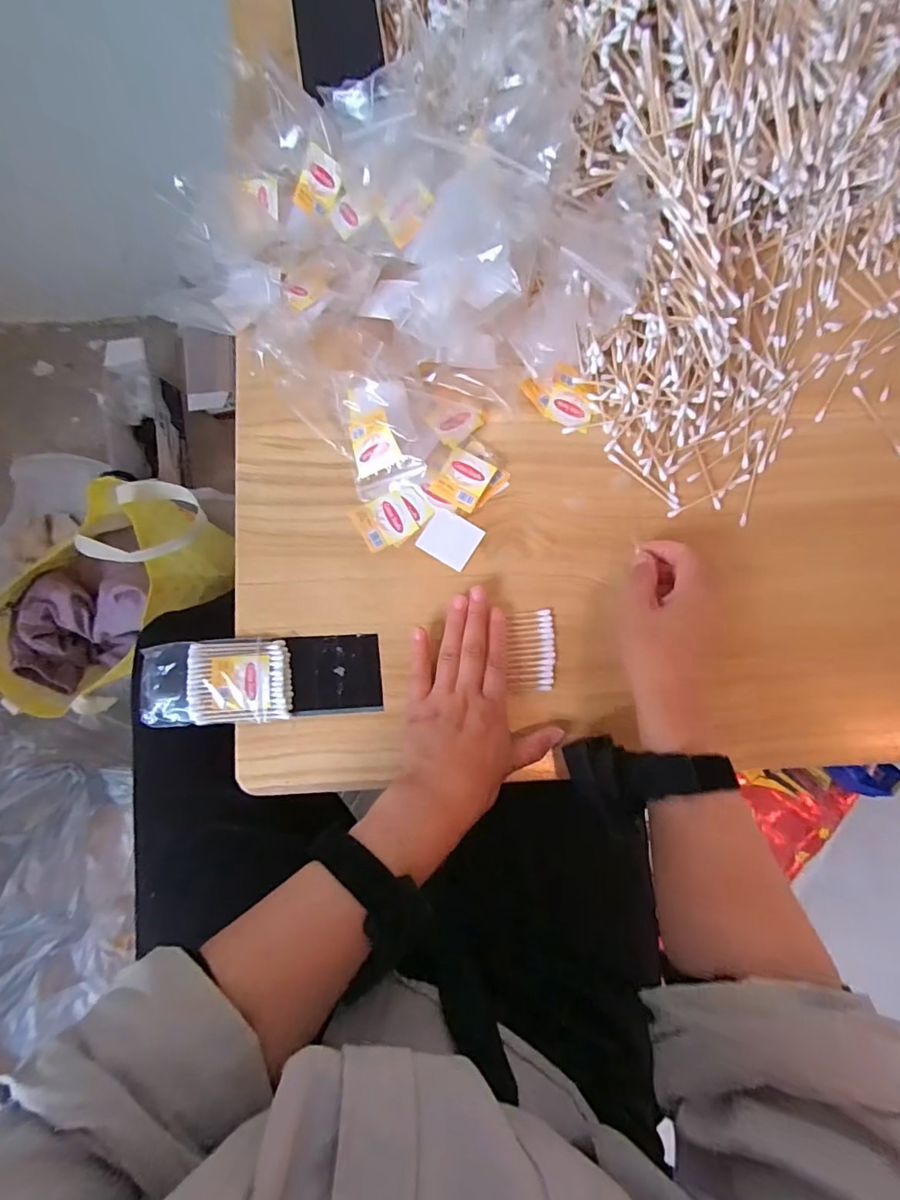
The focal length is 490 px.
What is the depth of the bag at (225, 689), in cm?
36.9
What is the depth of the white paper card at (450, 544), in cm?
39.0
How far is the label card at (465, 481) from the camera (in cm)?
39.0
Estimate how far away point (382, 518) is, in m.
0.39
